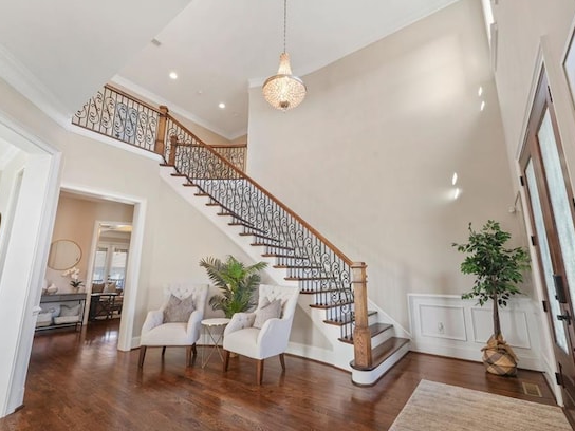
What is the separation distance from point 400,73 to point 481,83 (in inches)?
56.1

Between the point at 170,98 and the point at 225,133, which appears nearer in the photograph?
the point at 170,98

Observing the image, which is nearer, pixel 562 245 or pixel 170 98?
pixel 562 245

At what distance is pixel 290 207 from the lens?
5958mm

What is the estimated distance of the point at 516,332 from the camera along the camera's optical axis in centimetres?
342

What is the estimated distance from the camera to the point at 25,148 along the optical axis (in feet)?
8.76

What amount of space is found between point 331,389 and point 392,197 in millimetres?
3156

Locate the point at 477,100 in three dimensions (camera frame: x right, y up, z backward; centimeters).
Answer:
(295, 178, -417)

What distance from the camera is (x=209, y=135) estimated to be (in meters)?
9.06

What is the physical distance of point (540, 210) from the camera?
7.58 ft

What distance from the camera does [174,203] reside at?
4934 millimetres

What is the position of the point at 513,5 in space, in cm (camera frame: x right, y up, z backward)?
(191, 178, -227)

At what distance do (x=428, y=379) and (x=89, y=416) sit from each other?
328 cm

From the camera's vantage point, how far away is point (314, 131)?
6.02 meters

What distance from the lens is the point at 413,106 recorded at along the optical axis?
4.81 metres

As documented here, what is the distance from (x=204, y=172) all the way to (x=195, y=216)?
57.0 inches

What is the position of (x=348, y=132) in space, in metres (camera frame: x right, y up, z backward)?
(1.23, 1.68, -5.50)

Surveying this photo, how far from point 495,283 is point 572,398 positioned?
1.41m

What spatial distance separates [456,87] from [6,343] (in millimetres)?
6459

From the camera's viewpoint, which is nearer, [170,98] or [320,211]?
[320,211]

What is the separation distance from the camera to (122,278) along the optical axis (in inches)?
354

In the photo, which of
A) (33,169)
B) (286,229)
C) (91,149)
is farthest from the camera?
(286,229)

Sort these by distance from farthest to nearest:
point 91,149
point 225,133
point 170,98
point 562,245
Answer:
point 225,133
point 170,98
point 91,149
point 562,245
